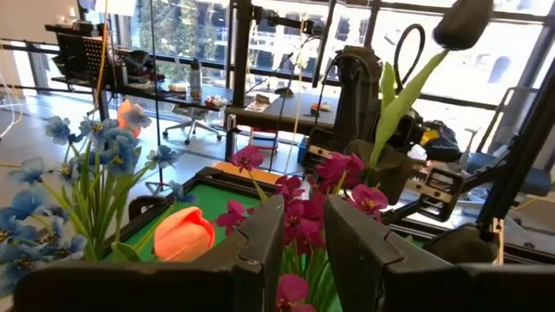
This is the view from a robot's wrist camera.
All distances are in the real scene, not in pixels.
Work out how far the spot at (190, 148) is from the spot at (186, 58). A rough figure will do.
1.2 meters
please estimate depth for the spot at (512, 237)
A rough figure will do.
2.2 meters
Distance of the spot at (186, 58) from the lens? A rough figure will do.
3.6 meters
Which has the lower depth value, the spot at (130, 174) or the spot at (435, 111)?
the spot at (130, 174)
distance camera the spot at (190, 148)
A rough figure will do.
3.3 meters
